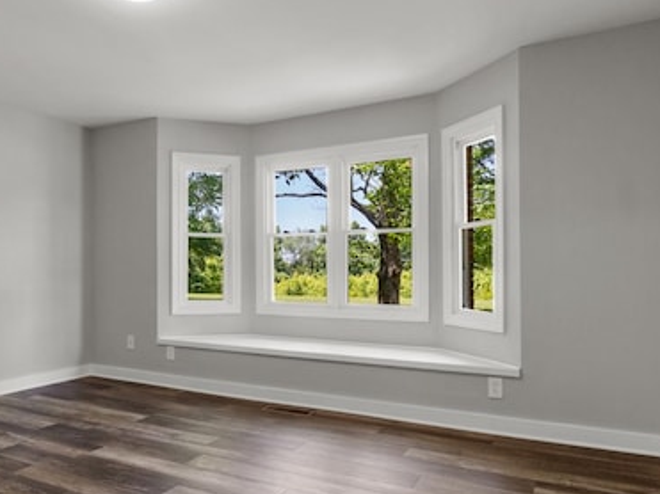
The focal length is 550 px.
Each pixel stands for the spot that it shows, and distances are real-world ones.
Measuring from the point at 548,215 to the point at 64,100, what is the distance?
375 centimetres

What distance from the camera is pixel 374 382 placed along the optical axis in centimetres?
404

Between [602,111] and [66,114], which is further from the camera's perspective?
[66,114]

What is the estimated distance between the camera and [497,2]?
3.09 metres

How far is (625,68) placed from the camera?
3.43m

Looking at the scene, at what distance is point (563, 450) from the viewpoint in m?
3.34

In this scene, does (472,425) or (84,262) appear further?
(84,262)

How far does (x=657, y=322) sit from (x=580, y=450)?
33.1 inches

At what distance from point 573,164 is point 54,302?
429 cm

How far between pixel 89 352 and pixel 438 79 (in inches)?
157

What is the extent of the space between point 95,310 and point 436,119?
359 cm

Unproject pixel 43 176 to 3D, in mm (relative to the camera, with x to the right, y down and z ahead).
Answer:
(-2593, -635, 4723)

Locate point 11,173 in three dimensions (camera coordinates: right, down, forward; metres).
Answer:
(-2.72, -0.63, 4.42)

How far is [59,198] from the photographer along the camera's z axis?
16.0ft

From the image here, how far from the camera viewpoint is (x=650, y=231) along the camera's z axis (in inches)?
132

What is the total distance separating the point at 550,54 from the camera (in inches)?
142

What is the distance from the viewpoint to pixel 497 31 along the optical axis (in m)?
3.44

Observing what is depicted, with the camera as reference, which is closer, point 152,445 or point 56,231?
point 152,445

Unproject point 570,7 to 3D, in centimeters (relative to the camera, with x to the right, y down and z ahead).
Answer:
(125, -126, 318)

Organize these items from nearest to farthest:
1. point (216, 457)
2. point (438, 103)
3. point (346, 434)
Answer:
point (216, 457), point (346, 434), point (438, 103)

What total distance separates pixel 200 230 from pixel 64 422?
222 centimetres

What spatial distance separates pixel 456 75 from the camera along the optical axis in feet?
13.7

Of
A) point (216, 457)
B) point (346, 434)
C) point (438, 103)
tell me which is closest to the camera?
point (216, 457)
